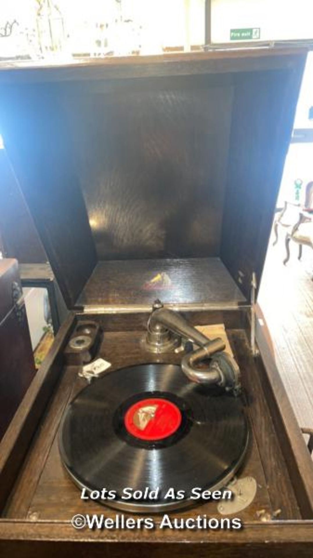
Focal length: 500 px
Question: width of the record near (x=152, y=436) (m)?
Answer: About 0.241 m.

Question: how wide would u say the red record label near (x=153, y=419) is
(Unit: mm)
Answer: About 76 mm.

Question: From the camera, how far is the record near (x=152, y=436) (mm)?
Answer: About 642 mm.

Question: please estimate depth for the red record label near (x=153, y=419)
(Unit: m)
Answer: About 0.673 m.

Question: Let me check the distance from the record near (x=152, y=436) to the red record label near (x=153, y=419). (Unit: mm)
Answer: About 33 mm.

